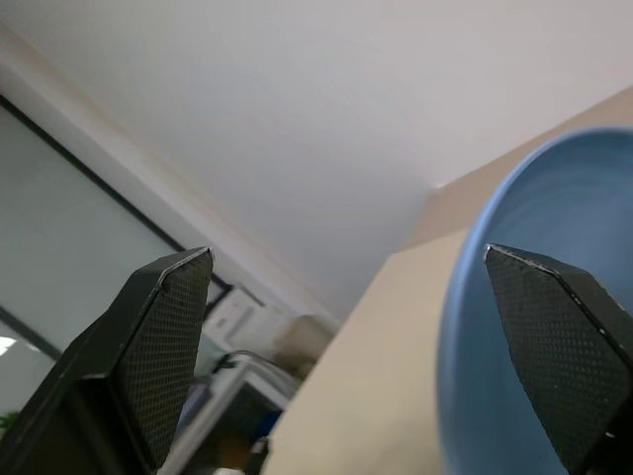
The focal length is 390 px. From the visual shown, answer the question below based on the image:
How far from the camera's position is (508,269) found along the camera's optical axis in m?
0.092

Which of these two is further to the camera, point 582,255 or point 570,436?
point 582,255

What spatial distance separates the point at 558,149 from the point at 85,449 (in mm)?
155

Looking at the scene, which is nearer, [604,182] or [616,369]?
[616,369]

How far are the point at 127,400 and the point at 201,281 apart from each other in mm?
38

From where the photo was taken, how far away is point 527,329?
8.3 centimetres

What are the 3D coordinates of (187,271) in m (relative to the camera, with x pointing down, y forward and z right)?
(0.007, 0.085, -0.027)

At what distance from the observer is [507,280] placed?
0.092 m

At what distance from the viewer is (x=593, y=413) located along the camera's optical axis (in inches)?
2.48

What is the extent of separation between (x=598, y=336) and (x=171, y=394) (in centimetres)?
7.6

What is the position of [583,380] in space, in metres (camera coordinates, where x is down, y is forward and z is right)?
(0.024, 0.065, 0.046)

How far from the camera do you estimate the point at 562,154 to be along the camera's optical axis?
0.134 meters

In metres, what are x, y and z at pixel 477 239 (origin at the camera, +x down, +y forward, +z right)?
(0.001, 0.115, 0.050)

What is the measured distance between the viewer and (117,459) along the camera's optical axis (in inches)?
2.44

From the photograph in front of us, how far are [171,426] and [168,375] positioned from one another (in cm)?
1.0

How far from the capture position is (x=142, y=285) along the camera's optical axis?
0.071 metres

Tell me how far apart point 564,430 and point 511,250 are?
3.9 cm

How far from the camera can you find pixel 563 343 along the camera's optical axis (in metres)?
0.071

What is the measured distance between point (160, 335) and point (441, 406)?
0.071m

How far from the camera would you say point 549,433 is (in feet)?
0.243
